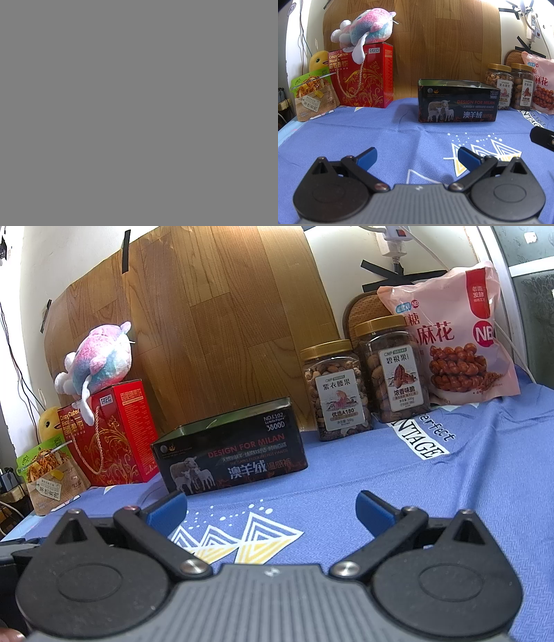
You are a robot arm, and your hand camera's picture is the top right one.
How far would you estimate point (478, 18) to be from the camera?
0.314 metres

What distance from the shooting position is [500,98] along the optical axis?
0.347m

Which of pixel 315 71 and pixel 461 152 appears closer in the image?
pixel 461 152

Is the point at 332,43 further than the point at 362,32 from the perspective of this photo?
Yes

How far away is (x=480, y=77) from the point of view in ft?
1.392

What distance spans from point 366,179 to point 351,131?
0.204 meters

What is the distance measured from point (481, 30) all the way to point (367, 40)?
0.382 metres

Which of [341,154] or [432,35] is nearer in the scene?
[341,154]

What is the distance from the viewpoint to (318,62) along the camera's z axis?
0.299m

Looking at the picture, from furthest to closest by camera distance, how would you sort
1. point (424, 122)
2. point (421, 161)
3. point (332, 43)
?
point (332, 43) > point (424, 122) > point (421, 161)

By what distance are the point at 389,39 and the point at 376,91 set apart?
211mm

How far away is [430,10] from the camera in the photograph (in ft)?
1.060

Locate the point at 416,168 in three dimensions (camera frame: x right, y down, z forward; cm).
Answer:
(-0.4, 6.5, 15.8)

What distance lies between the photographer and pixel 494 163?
77mm

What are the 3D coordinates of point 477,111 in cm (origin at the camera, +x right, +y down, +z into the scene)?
(13.4, -1.5, 27.3)

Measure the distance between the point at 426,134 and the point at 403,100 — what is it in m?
0.219

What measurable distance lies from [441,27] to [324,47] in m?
0.508

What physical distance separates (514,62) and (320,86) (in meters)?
0.690

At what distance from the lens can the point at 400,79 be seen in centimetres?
45.2

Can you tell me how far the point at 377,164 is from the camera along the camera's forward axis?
6.45 inches

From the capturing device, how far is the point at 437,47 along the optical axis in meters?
0.389

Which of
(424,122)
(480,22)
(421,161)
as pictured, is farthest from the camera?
(480,22)

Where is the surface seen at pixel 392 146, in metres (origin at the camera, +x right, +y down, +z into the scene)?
(-0.043, 0.045, 0.200)
